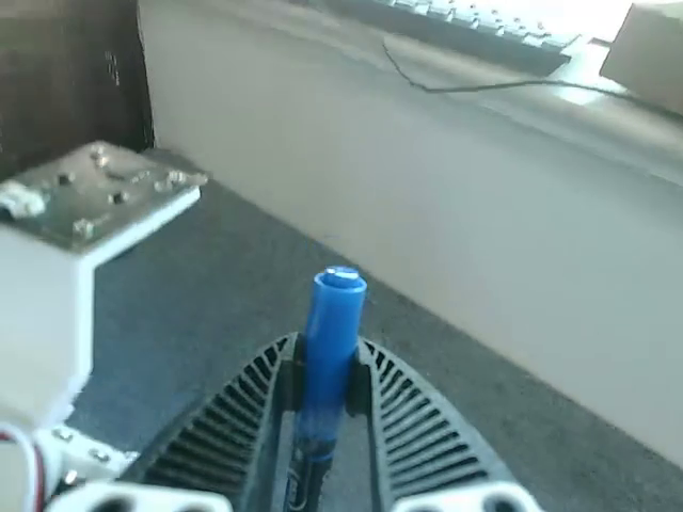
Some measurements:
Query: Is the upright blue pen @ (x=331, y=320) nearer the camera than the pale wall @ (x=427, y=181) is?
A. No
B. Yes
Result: B. Yes
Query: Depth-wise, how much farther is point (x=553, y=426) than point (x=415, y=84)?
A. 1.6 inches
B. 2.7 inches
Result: B. 2.7 inches
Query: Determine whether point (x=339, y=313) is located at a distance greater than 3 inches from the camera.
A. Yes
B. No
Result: A. Yes
